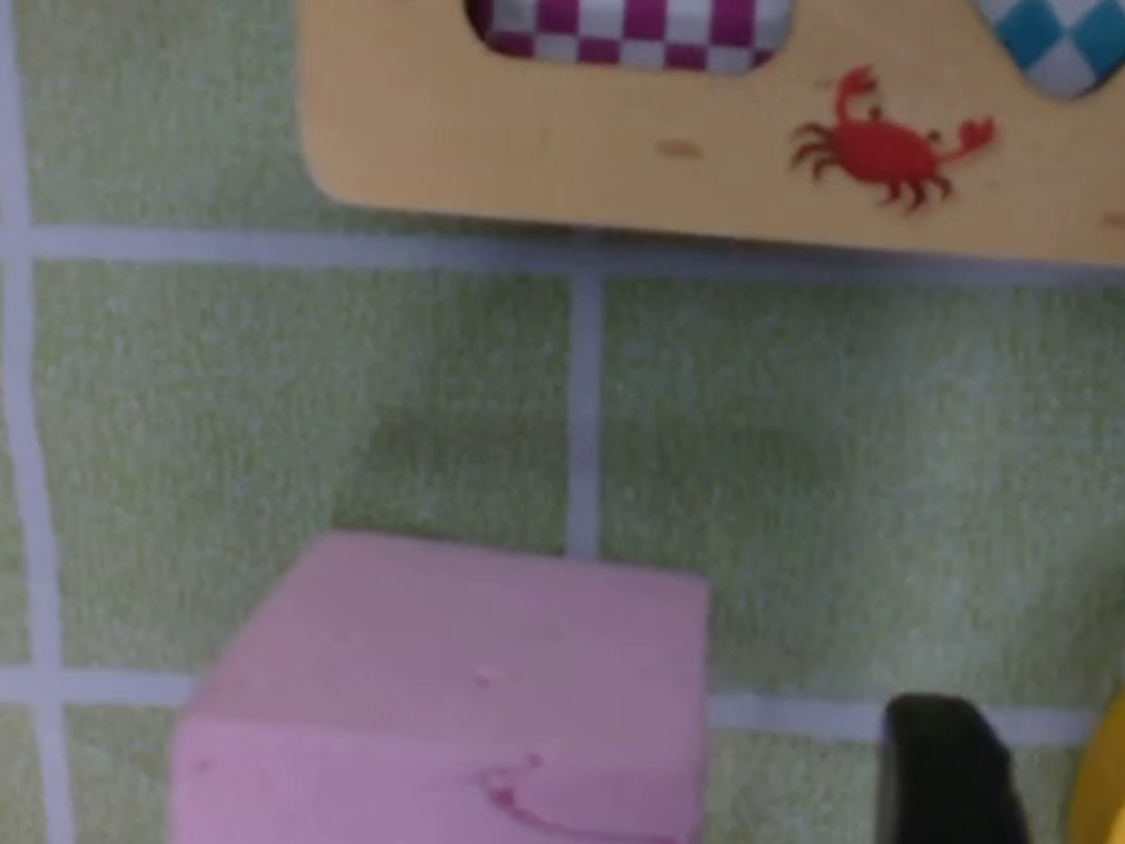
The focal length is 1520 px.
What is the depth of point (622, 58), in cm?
11.7
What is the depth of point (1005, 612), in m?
0.13
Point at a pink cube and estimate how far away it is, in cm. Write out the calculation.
Position in the image: (439, 777)
Edge pixels: (173, 769), (701, 779)
Span in the image = sqrt((701 - 173)^2 + (779 - 769)^2) = 528 px
Actual span ≈ 3.4 cm
Depth = focal length * actual span / span in the image = 1520 * 3.4 / 528 = 9.8 cm
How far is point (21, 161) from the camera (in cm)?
12.9
